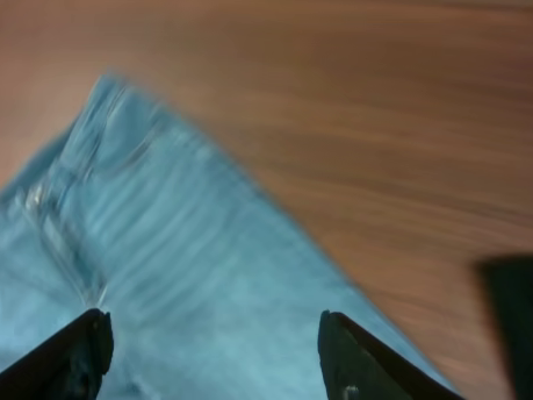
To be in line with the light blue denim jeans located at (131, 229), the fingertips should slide 10 centimeters left.
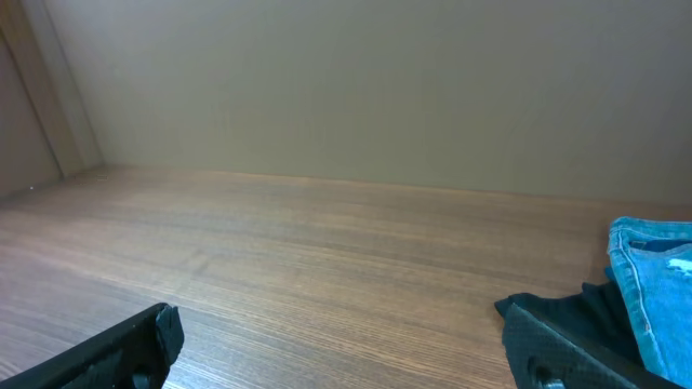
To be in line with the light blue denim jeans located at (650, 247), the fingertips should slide 33 centimeters right.
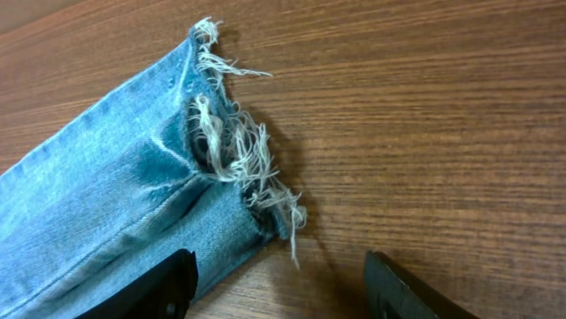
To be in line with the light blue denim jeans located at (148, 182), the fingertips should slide 6 centimeters left.
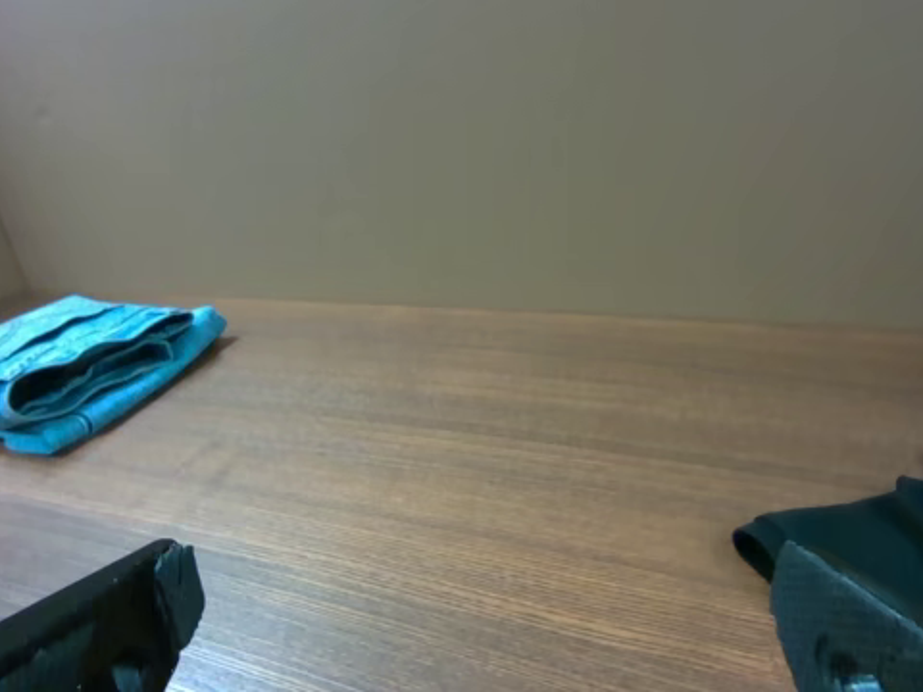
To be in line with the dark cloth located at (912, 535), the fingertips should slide 22 centimeters right.
